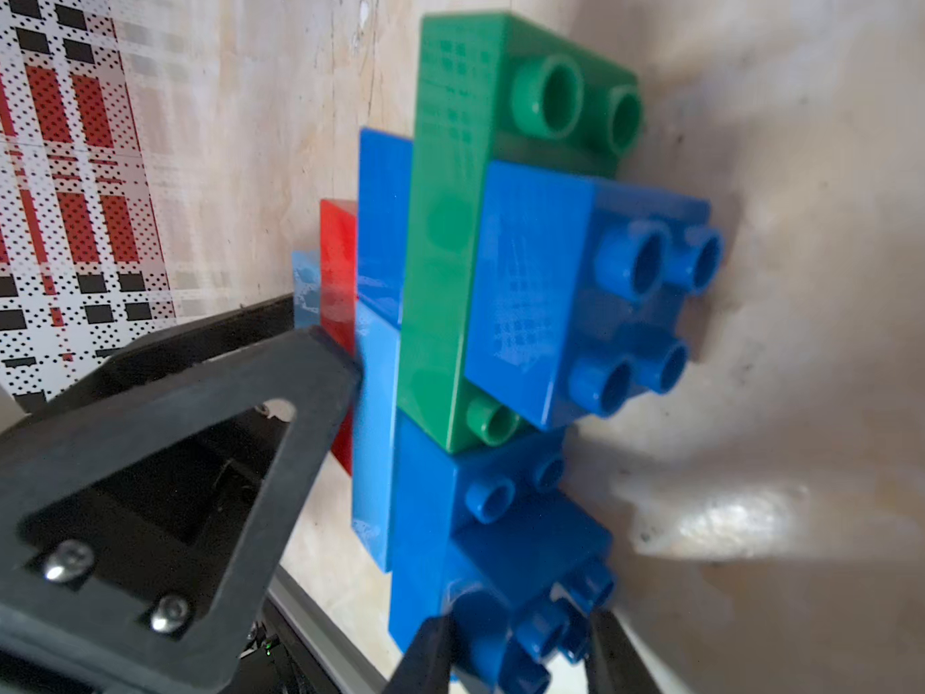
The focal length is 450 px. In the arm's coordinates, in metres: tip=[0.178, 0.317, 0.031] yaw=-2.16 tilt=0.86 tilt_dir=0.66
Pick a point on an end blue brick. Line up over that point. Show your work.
End blue brick: at (521, 556)
Going straight down, the gripper lands at: (516, 651)
Offset right in the picture ≈ 0.002 m
Offset up in the picture ≈ 0.022 m
Picture right, in the arm's axes = (cos(yaw), sin(yaw)) = (cos(-2.16), sin(-2.16)) = (-0.556, -0.831)
Picture up, in the arm's axes = (-sin(yaw), cos(yaw)) = (0.831, -0.556)
Move = offset right × picture right + offset up × picture up = 0.002 × (-0.556, -0.831) + 0.022 × (0.831, -0.556) = (0.017, -0.014) m
New position = tip + move = (0.178, 0.317) + (0.017, -0.014) = (0.195, 0.303) m
Distance to move = √(0.017² + (-0.014)²) = 0.022 m
Already lined up (within 0.02 m)? 0.022 ≥ 0.02, so no
